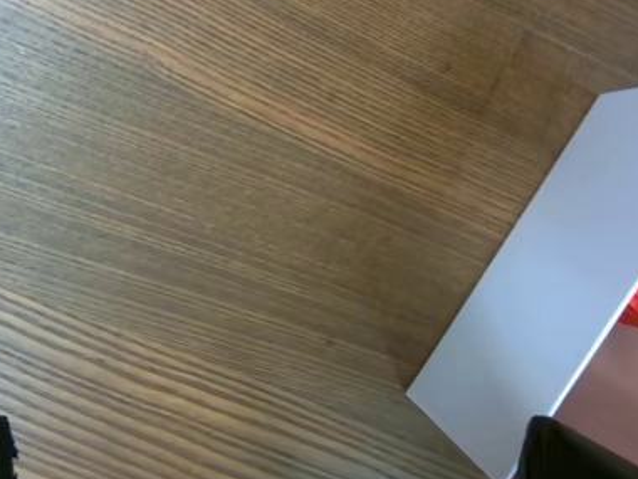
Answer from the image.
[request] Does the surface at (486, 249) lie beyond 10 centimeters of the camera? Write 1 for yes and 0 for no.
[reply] 1
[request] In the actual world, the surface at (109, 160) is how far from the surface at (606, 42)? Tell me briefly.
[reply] roughly 26.2 centimeters
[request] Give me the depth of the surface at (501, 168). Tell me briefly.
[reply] About 29.4 centimeters.
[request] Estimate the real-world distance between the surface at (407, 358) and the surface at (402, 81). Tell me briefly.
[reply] Close to 14.3 centimeters.
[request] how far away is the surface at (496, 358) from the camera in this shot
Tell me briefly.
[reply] About 25.4 centimeters.
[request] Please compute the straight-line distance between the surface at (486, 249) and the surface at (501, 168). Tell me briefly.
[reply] Just about 4.3 centimeters.
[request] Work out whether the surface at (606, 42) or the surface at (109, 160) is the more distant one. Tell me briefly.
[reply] I think the surface at (606, 42).
